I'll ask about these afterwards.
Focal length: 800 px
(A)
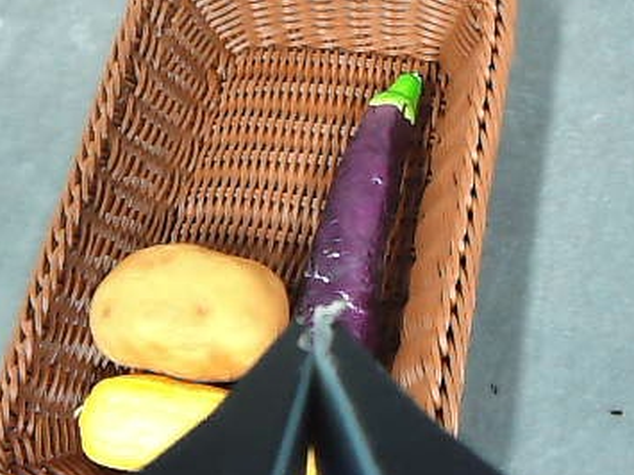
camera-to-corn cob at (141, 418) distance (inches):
13.4
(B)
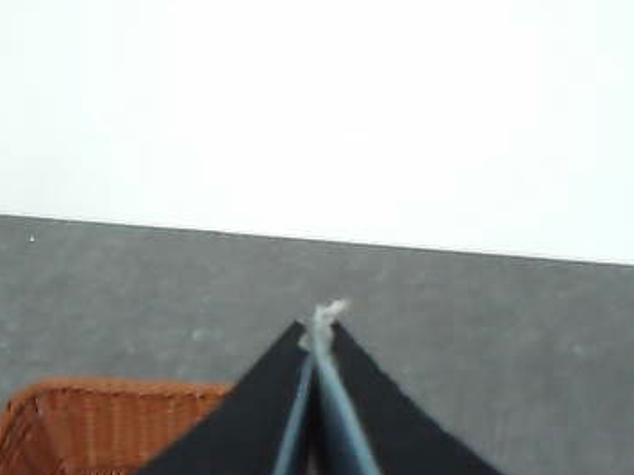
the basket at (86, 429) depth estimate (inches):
22.8
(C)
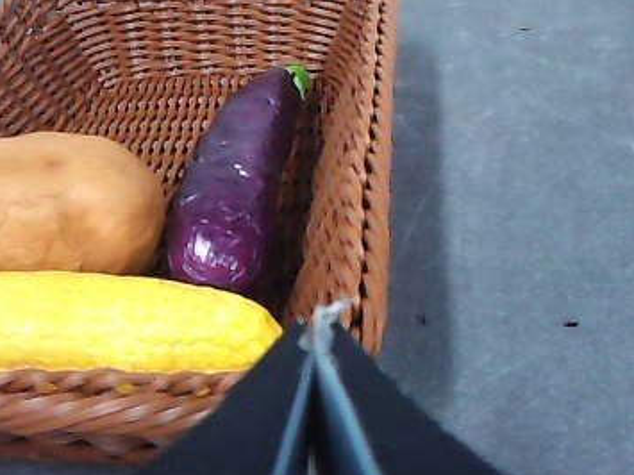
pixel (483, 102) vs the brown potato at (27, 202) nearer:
brown potato at (27, 202)
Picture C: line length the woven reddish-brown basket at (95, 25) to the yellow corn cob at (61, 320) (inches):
9.0
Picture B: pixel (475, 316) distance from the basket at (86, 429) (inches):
15.0
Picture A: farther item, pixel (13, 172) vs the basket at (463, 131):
pixel (13, 172)
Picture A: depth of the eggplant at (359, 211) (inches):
14.0
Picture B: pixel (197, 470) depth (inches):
3.3
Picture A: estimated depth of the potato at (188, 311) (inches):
13.2
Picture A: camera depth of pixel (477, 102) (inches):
13.8
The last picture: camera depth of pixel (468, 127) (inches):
15.3
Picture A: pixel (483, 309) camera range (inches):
15.1
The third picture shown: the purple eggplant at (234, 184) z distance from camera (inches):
10.8
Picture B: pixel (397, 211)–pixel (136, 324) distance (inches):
12.0
